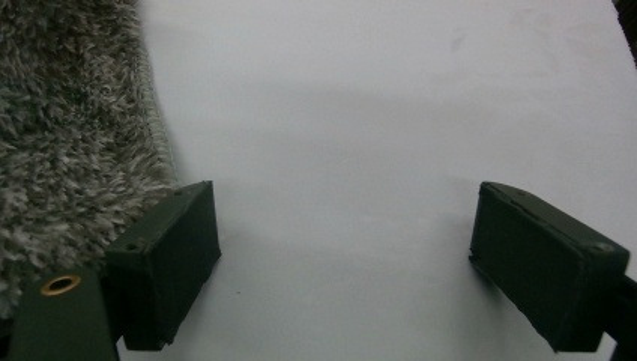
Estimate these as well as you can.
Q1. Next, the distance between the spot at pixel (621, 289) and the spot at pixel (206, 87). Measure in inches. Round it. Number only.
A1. 6

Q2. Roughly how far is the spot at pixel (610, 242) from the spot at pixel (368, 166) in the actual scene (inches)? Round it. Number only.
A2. 3

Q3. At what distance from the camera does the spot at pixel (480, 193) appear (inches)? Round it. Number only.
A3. 3

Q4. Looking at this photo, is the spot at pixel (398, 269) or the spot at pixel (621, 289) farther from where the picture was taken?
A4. spot at pixel (398, 269)

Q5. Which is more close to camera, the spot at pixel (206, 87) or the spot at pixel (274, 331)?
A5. spot at pixel (274, 331)

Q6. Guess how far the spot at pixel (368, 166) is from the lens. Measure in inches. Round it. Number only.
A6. 5

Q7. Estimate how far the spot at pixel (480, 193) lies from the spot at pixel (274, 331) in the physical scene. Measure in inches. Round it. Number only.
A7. 3

